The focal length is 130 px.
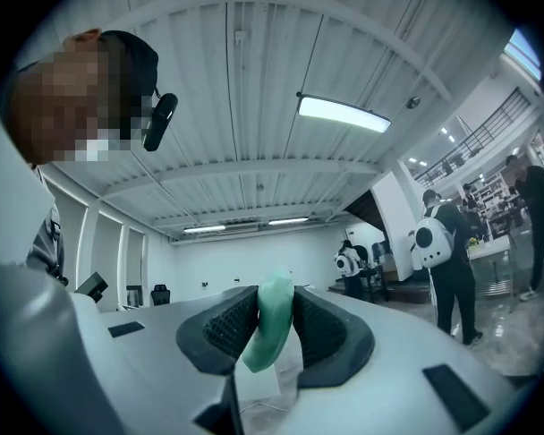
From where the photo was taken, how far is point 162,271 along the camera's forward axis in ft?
11.201

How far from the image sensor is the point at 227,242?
477.1 centimetres

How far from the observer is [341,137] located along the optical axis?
176.0cm

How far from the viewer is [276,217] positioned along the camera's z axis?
4.240 metres

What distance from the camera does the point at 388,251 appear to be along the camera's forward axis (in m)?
3.070

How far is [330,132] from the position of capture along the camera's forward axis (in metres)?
1.682

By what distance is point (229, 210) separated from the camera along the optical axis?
3.527 meters

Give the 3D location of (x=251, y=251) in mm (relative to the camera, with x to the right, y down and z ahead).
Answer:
(-726, 1203, 4749)

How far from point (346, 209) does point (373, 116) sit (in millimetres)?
3542

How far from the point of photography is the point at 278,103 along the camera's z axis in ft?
4.051

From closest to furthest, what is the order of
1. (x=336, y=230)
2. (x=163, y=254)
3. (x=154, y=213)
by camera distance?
(x=154, y=213)
(x=163, y=254)
(x=336, y=230)

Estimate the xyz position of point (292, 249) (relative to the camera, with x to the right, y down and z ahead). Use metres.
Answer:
(0.744, 1.175, 4.891)

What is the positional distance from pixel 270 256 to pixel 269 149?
372.6 centimetres

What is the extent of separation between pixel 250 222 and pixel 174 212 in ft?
7.155

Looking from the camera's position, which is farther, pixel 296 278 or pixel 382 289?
pixel 296 278

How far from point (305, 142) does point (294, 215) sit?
8.632 ft

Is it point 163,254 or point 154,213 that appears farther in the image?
point 163,254

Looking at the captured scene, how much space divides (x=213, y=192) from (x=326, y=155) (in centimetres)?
226.1

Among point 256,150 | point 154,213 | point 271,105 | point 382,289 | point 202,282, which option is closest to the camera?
point 271,105

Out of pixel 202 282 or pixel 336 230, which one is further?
pixel 336 230

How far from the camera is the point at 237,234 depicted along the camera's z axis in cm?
458.3

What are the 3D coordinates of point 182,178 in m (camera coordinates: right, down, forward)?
(-1.333, -0.594, 1.804)

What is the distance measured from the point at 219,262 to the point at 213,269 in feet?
1.123
